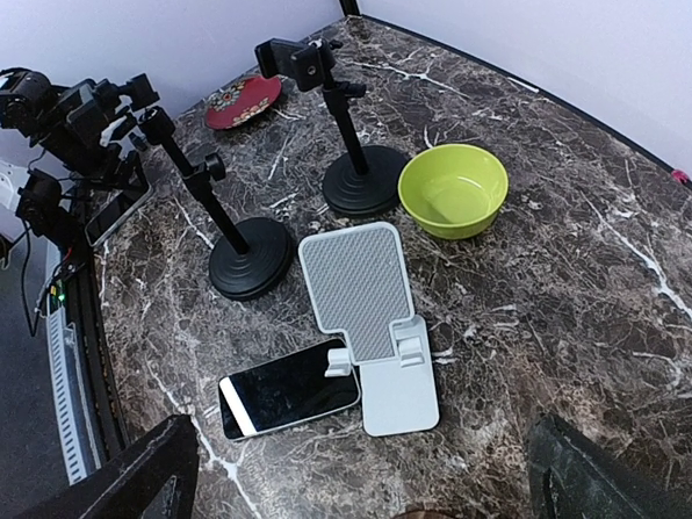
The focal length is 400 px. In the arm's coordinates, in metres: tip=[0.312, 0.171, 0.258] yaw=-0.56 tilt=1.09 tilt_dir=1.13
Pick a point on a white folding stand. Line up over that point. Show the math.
White folding stand: pixel (352, 266)
Where the gripper would land: (430, 475)
Gap right in the image ≈ -0.030 m
Gap up in the image ≈ 0.123 m
Image right, in the arm's axes = (cos(yaw), sin(yaw)) = (cos(-0.56), sin(-0.56)) = (0.847, -0.531)
Image up, in the arm's axes = (-sin(yaw), cos(yaw)) = (0.531, 0.847)
Move = gap right · image right + gap up · image up = -0.030 · (0.847, -0.531) + 0.123 · (0.531, 0.847) = (0.040, 0.120) m
Goal = tip + move = (0.312, 0.171) + (0.040, 0.120) = (0.352, 0.291) m
Distance to move = √(0.040² + 0.120²) = 0.126 m
Lined up to begin with (within 0.02 m)? 0.126 ≥ 0.02, so no
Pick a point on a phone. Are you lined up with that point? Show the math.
Phone: pixel (287, 391)
Where the gripper would land: (430, 475)
Gap right in the image ≈ -0.130 m
Gap up in the image ≈ 0.081 m
Image right, in the arm's axes = (cos(yaw), sin(yaw)) = (cos(-0.56), sin(-0.56)) = (0.847, -0.531)
Image up, in the arm's axes = (-sin(yaw), cos(yaw)) = (0.531, 0.847)
Move = gap right · image right + gap up · image up = -0.130 · (0.847, -0.531) + 0.081 · (0.531, 0.847) = (-0.067, 0.138) m
Goal = tip + move = (0.312, 0.171) + (-0.067, 0.138) = (0.245, 0.309) m
Distance to move = √((-0.067)² + 0.138²) = 0.153 m
Lined up (within 0.02 m)? 0.153 ≥ 0.02, so no
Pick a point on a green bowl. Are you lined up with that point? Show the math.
Green bowl: pixel (453, 187)
Where the gripper would land: (430, 475)
Gap right in the image ≈ 0.052 m
Gap up in the image ≈ 0.295 m
Image right, in the arm's axes = (cos(yaw), sin(yaw)) = (cos(-0.56), sin(-0.56)) = (0.847, -0.531)
Image up, in the arm's axes = (-sin(yaw), cos(yaw)) = (0.531, 0.847)
Move = gap right · image right + gap up · image up = 0.052 · (0.847, -0.531) + 0.295 · (0.531, 0.847) = (0.201, 0.222) m
Goal = tip + move = (0.312, 0.171) + (0.201, 0.222) = (0.513, 0.393) m
Distance to move = √(0.201² + 0.222²) = 0.299 m
Lined up (within 0.02 m)? 0.299 ≥ 0.02, so no
